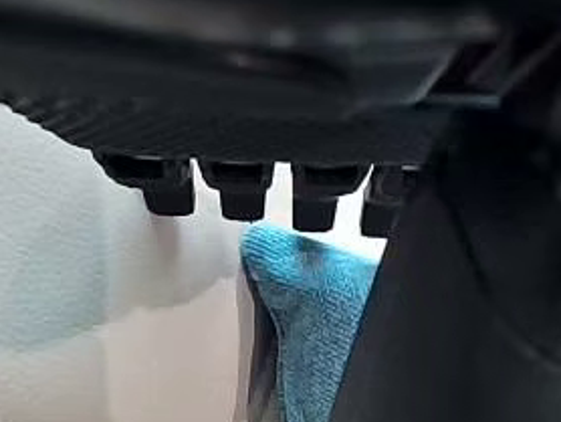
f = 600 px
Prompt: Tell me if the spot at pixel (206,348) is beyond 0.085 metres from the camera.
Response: yes

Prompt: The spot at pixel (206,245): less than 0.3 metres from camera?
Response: yes

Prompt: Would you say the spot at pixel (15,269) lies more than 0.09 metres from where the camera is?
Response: yes

